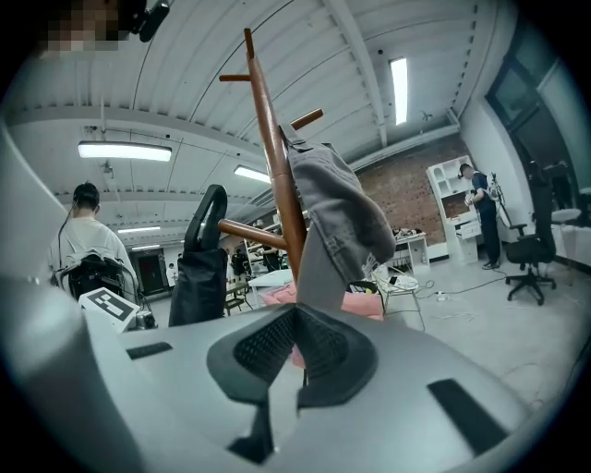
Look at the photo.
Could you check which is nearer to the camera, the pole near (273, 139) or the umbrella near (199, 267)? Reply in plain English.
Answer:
That's the umbrella.
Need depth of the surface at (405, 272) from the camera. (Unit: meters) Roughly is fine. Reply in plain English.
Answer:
I'd estimate 2.3 m.
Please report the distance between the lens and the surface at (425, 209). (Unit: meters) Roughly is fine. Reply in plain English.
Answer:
It's roughly 2.2 m from the lens.
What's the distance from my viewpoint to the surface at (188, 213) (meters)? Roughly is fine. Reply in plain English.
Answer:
Maybe 3.6 m.
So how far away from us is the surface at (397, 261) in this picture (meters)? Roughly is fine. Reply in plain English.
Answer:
Around 2.5 m.
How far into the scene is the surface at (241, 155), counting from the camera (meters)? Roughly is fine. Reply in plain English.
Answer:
2.2 m or so.
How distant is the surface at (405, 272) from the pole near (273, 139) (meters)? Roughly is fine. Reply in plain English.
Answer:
Somewhere around 3.2 m.
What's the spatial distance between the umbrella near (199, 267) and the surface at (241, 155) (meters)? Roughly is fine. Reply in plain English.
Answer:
Roughly 2.6 m in a straight line.
